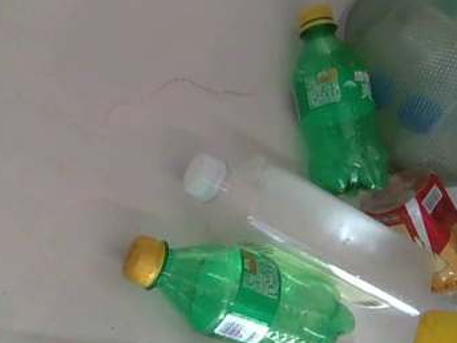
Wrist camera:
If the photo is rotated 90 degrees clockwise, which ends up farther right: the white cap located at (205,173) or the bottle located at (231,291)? the white cap
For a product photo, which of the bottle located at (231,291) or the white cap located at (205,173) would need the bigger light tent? the bottle
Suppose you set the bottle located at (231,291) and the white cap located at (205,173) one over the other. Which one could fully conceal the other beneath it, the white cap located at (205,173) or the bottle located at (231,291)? the bottle
